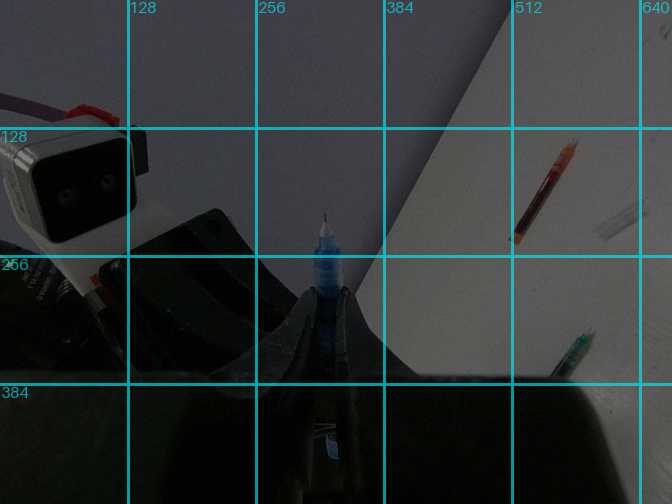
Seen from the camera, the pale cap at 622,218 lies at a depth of 36 centimeters.
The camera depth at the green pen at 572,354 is 36 centimeters.
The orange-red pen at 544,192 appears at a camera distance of 44 centimeters.
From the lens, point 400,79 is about 60 centimeters away.
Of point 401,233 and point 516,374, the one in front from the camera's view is point 516,374.
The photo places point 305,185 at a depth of 62 centimeters.
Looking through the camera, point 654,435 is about 30 centimeters away.
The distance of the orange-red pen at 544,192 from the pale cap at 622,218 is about 9 centimeters.
